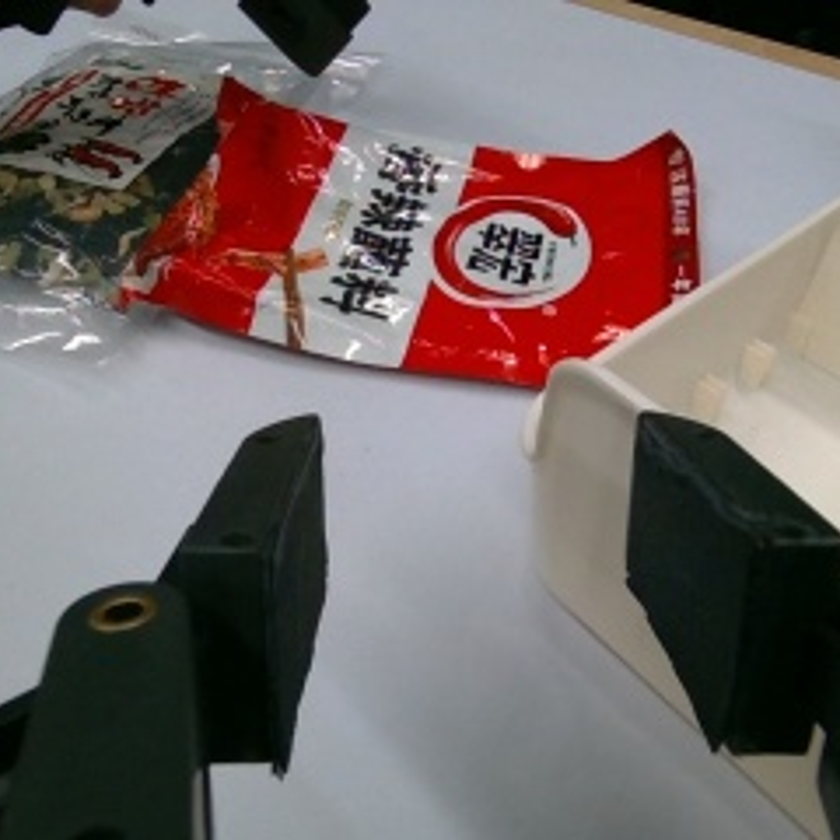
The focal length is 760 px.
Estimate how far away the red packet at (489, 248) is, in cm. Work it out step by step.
Actual span ≈ 19.9 cm
Edges: (174, 213), (696, 271)
Apparent span = √((696 − 174)² + (271 − 213)²) = 525 px
Depth = focal length × actual span ÷ apparent span = 760 × 19.9 ÷ 525 = 28.8 cm
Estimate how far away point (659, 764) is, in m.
0.17
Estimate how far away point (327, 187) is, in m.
0.33
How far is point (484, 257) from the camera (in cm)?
30.7
